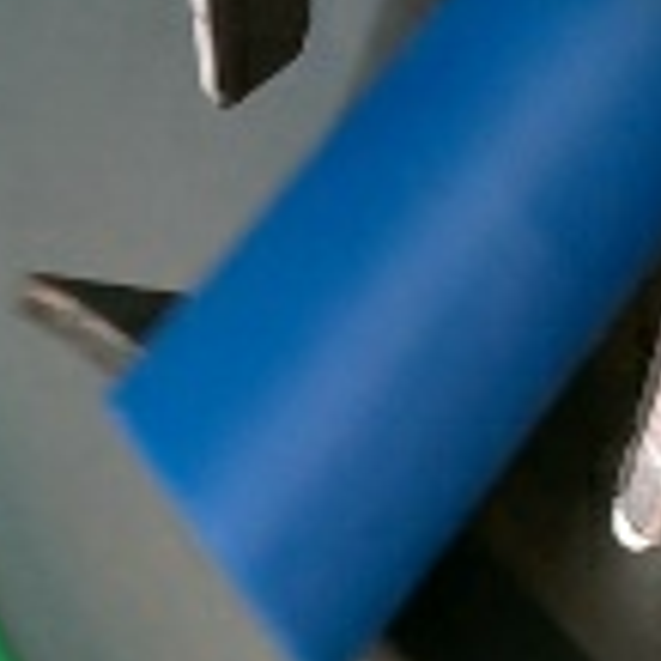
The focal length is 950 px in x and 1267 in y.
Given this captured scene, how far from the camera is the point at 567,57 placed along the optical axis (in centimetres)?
14.4

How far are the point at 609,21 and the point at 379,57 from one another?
0.260 ft

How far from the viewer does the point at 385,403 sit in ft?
0.43

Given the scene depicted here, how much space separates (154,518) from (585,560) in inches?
5.02

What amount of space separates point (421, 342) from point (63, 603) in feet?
0.62

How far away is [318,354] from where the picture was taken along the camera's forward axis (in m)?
0.13

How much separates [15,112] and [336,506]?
0.699 feet

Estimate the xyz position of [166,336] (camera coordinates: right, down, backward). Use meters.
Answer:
(-0.025, 0.001, -0.146)

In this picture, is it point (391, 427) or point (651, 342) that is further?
point (651, 342)

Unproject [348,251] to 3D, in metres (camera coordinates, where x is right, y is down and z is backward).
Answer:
(0.003, -0.008, -0.138)

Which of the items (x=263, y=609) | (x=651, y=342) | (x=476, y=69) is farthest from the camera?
(x=651, y=342)

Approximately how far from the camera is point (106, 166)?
28.0cm

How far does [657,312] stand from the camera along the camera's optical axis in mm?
178

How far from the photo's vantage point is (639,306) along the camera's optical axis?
18.0 centimetres

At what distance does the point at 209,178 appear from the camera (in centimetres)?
25.6

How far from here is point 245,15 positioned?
6.59 inches

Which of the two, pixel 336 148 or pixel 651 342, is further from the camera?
pixel 651 342

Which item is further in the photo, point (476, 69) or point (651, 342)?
point (651, 342)

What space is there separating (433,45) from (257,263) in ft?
0.13

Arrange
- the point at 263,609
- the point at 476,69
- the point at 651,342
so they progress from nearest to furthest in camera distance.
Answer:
the point at 263,609 → the point at 476,69 → the point at 651,342

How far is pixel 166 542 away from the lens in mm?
261

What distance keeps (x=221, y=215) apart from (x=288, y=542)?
0.445 ft

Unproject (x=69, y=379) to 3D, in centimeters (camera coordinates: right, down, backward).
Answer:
(-7.7, 1.1, -28.7)
